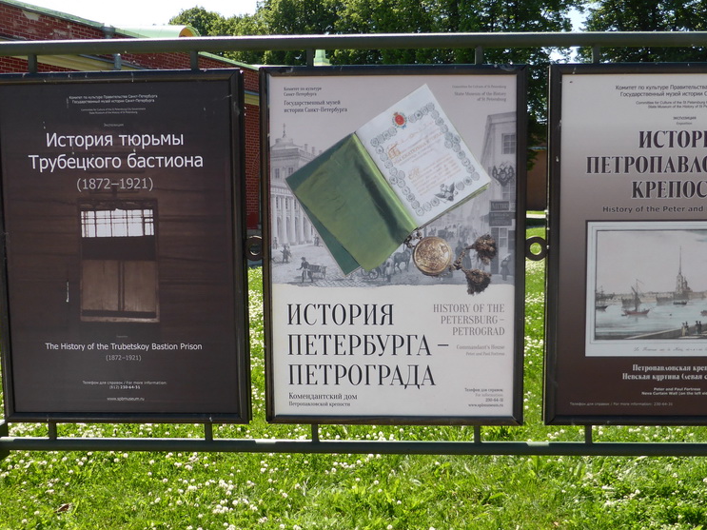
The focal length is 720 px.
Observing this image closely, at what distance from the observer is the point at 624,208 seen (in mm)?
2419

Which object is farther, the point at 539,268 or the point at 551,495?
the point at 539,268

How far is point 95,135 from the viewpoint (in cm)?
256

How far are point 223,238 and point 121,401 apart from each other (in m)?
0.71

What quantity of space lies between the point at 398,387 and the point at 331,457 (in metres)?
2.38

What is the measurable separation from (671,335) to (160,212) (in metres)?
1.85

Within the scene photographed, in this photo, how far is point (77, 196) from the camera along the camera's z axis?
2585 millimetres

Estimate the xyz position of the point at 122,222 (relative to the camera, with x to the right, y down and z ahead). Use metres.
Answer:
(-0.81, -0.15, 2.58)

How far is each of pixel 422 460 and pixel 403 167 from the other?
8.80 ft

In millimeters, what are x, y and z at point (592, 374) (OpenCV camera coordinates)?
(847, 388, 2501)

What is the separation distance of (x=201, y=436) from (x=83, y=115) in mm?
3699

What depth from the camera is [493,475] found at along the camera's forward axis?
434cm

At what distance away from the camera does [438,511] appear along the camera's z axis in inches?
155

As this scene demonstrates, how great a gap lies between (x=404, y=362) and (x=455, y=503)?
182cm

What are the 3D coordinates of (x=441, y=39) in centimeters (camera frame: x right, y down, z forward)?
(30, -77, 243)

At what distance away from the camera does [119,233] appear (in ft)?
8.47

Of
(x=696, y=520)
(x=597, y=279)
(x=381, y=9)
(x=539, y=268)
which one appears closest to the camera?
(x=597, y=279)

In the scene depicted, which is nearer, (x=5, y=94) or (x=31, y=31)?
(x=5, y=94)

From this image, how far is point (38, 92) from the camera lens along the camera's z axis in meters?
2.56

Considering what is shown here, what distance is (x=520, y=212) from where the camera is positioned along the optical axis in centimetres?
245

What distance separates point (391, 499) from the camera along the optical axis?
4021 millimetres

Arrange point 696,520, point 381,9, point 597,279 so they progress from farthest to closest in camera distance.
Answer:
point 381,9 > point 696,520 > point 597,279
